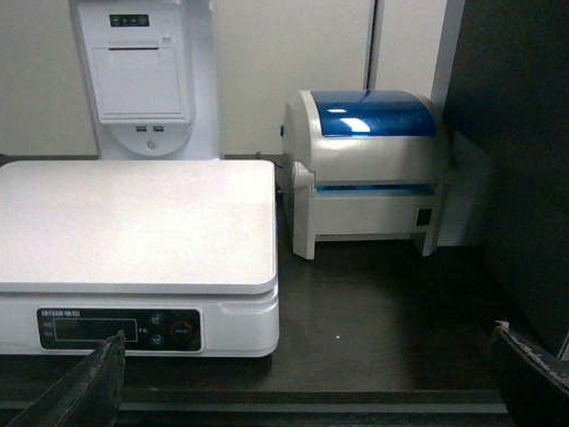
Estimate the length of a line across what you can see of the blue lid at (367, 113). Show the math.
Physical size ≈ 12.2 cm
Endpoints: (319, 113), (431, 113)
Apparent size = 431 − 319 = 112 px
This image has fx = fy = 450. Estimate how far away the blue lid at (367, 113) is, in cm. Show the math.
Distance = focal length × physical size / apparent size = 450 × 12.2 / 112 = 49.0 cm
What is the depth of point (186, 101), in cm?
59.1
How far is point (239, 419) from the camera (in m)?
0.381
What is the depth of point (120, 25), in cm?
54.6
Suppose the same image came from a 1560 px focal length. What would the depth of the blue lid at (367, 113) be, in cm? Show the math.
Distance = focal length × physical size / apparent size = 1560 × 12.2 / 112 = 169.9 cm
